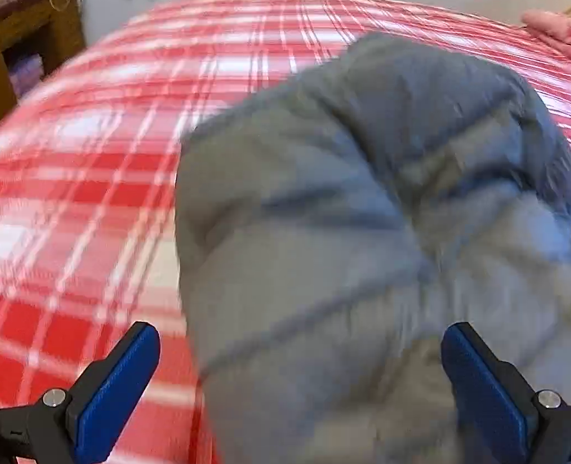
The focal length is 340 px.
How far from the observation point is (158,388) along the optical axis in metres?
0.151

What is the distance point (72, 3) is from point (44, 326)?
2.276 m

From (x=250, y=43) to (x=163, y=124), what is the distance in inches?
11.55

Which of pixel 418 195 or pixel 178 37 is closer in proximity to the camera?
pixel 418 195

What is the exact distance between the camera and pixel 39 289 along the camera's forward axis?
0.186 metres

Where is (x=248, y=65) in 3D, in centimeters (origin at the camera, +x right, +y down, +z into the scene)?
(-5.4, -23.5, 44.0)

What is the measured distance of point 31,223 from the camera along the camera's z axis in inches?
8.84

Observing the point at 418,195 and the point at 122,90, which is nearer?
the point at 418,195

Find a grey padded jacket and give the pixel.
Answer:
[380, 231]

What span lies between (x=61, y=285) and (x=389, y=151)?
0.220 meters

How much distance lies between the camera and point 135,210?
0.788 ft

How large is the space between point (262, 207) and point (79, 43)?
236.9cm

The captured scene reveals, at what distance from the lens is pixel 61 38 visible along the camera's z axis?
1.474 m

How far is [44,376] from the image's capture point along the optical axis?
0.146m

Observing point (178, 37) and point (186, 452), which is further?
point (178, 37)

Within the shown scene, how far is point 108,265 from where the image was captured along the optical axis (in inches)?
8.09

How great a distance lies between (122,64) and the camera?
1.548ft

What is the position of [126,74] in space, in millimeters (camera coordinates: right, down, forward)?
(-242, -235, 436)
